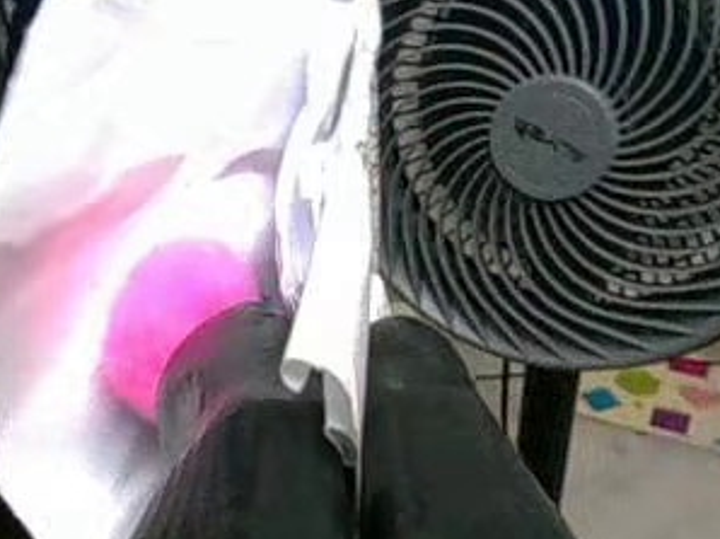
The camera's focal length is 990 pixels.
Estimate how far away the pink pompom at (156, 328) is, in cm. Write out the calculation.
Actual size: about 2.1 cm
Edges: (108, 384), (226, 250)
Apparent size = sqrt((226 - 108)^2 + (384 - 250)^2) = 179 px
Distance from the camera = focal length * actual size / apparent size = 990 * 2.1 / 179 = 11.6 cm
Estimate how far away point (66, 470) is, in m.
0.115
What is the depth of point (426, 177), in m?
0.543
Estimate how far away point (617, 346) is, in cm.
50.4
